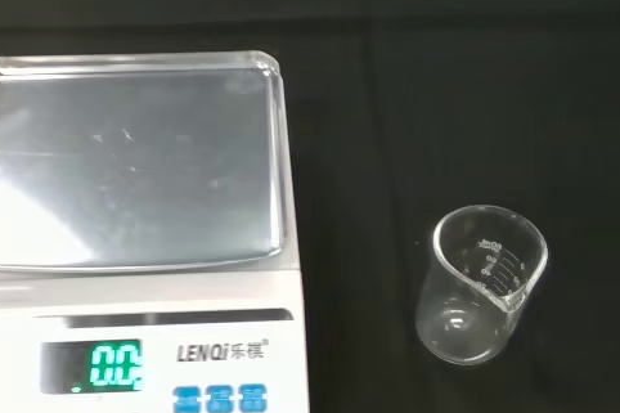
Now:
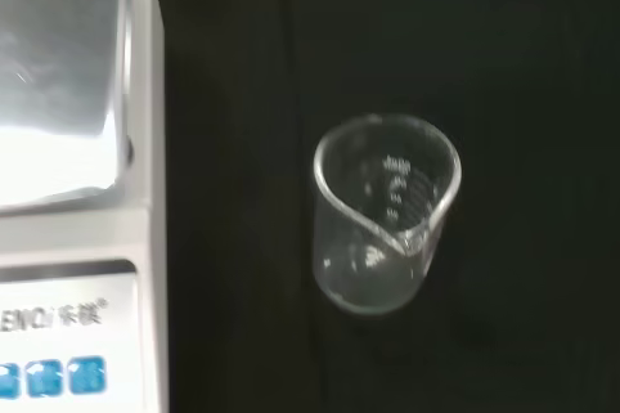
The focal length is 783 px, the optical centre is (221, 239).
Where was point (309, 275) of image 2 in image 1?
[412, 331]
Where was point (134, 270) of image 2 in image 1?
[290, 318]
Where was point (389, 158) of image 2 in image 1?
[484, 241]
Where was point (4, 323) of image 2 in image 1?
[189, 355]
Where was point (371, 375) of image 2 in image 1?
[468, 412]
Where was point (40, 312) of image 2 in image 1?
[217, 347]
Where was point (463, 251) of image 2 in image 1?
[538, 317]
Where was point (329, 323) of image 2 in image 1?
[432, 370]
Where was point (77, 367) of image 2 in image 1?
[245, 391]
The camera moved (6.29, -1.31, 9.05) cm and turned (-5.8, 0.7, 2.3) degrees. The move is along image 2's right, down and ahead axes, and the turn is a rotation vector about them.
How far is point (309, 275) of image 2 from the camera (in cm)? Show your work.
Same point in image 1: (412, 331)
Lens distortion: small
Corrected for the turn = (412, 331) rotated by (5.8, -0.7, -2.3) degrees = (403, 244)
Shift in x = 403 - 309 = 94 px
Pixels from centre = 403 - 221 = 182 px
Depth = (focal length * move right - pixels from centre * move ahead) / shift = (783 * 6.29 - 182 * 9.05) / 94 = (4925.07 - 1647.1) / 94 = 3277.97 / 94 = 34.9 cm
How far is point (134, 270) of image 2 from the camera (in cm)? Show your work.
Same point in image 1: (290, 318)
Lens distortion: small
Corrected for the turn = (290, 318) rotated by (5.8, -0.7, -2.3) degrees = (282, 236)
Shift in x = 282 - 134 = 148 px
Pixels from centre = 282 - 221 = 61 px
Depth = (focal length * move right - pixels from centre * move ahead) / shift = (783 * 6.29 - 61 * 9.05) / 148 = (4925.07 - 552.05) / 148 = 4373.02 / 148 = 29.5 cm
